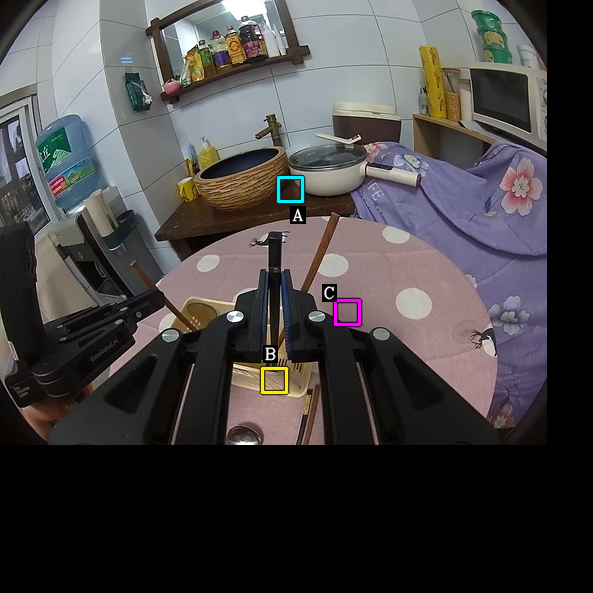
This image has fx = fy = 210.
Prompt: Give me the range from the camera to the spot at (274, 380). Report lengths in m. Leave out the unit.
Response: 0.162

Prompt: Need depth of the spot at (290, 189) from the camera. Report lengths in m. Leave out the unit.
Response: 0.826

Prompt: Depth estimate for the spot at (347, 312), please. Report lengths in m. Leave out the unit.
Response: 0.327

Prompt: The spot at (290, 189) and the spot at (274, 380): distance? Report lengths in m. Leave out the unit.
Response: 0.724

